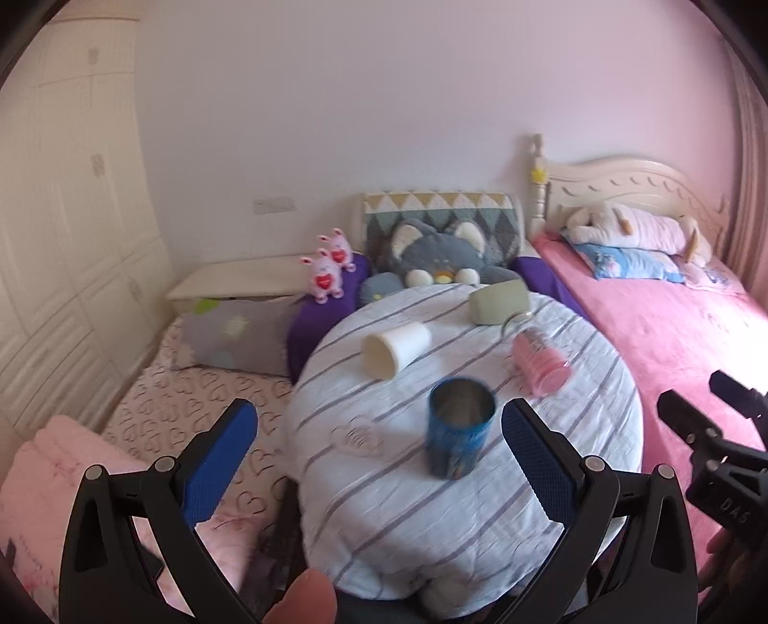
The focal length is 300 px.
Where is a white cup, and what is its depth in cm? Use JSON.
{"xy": [396, 348], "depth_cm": 40.3}
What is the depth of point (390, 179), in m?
1.292
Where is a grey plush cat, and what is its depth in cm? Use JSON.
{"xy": [442, 252], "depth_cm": 107.2}
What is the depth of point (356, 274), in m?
1.092
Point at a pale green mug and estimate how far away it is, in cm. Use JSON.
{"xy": [499, 303], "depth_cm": 49.2}
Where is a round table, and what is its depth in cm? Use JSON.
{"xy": [384, 528], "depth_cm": 25.5}
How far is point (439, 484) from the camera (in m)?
0.288
